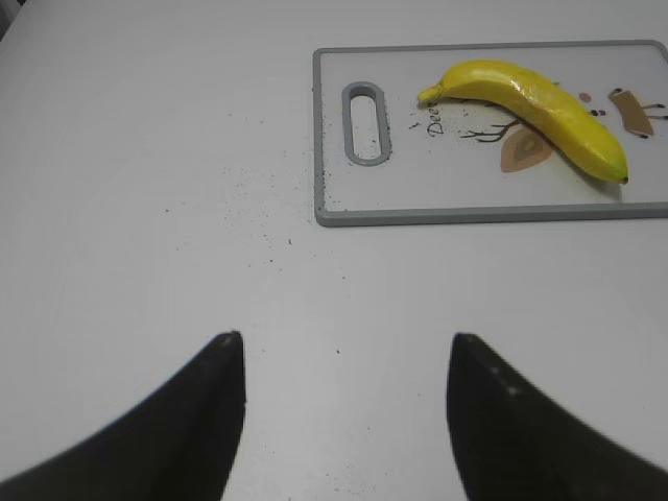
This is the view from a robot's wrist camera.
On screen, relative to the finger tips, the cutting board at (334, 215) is higher.
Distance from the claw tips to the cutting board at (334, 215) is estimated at 11.3 inches.
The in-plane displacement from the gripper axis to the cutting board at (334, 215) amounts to 0.2 inches to the left and 2.1 inches down.
